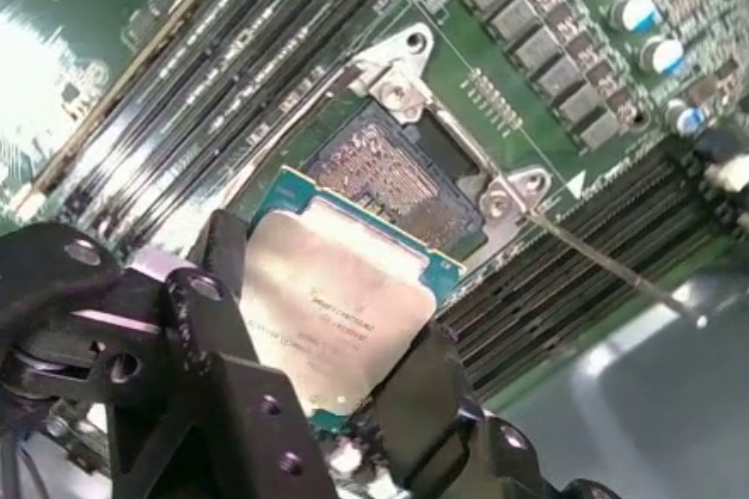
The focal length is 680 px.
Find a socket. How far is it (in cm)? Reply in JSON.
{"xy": [390, 164], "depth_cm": 19.9}
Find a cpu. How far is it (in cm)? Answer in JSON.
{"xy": [343, 314], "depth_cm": 14.4}
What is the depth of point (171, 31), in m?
0.18
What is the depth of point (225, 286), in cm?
11.7
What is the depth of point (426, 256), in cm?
14.0
